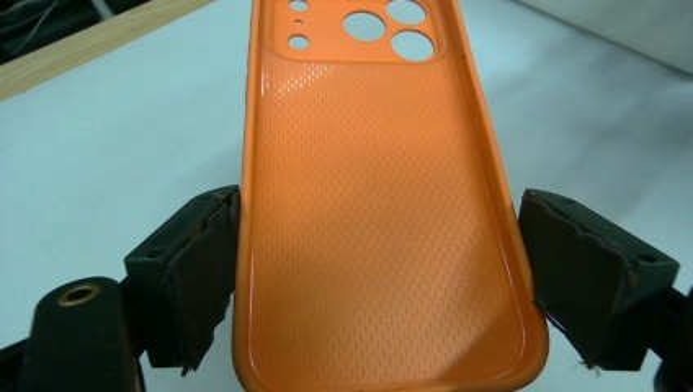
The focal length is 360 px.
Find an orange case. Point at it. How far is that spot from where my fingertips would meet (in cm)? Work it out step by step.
Where the fingertips would meet: at (378, 202), depth: about 11.2 cm
Orange case: at (383, 278), depth: about 9.1 cm
Ahead = object depth - fingertip depth = 9.1 - 11.2 = -2.1 cm
Right of the fingertips: about 0.0 cm
Down from the fingertips: about 1.9 cm
Distance = sqrt(ahead^2 + right^2 + down^2) = sqrt((-2.1)^2 + 0.0^2 + 1.9^2) = 2.8 cm
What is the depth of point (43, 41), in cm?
142.6
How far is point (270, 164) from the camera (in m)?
0.10
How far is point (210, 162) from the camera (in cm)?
24.2
